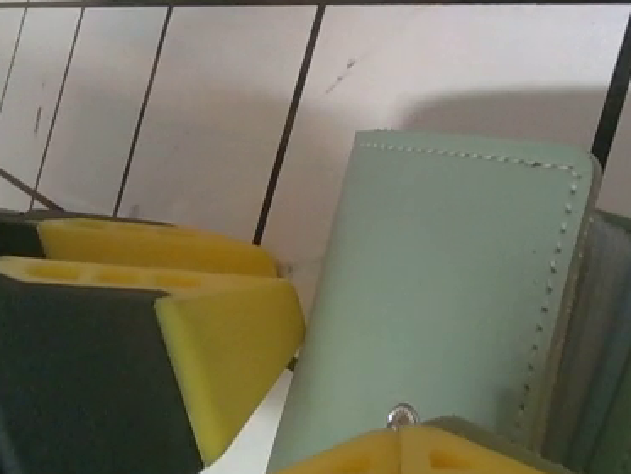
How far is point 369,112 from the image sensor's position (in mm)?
172

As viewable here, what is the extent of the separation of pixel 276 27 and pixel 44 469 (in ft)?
0.467

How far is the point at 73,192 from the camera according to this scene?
1.045 ft

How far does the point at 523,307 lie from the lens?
0.102 m

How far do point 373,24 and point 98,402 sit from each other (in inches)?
4.49

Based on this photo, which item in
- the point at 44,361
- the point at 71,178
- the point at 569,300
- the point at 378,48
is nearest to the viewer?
the point at 569,300

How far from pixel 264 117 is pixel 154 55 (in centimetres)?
9.1

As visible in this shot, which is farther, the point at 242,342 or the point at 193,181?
the point at 193,181

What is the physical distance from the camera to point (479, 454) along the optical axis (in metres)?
0.080

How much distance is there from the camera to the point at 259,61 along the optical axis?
0.216 metres

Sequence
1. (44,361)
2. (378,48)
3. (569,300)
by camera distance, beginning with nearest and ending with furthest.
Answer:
(569,300), (44,361), (378,48)

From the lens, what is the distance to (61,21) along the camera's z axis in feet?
1.216

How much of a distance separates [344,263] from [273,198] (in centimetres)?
6.0

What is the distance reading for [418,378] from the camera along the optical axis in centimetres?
11.9

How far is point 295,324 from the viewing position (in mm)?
155

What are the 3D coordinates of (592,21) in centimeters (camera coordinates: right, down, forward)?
(5.5, -4.3, 12.6)

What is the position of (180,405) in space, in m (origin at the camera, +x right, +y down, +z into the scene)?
(-0.025, 0.032, 0.131)

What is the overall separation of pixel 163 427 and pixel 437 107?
91mm

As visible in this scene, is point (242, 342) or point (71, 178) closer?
point (242, 342)

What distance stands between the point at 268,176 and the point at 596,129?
0.344 ft

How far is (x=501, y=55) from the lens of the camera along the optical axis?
0.467 ft

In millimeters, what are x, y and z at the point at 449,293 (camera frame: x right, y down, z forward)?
(24, 10, 116)

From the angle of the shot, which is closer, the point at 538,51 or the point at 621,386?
the point at 621,386
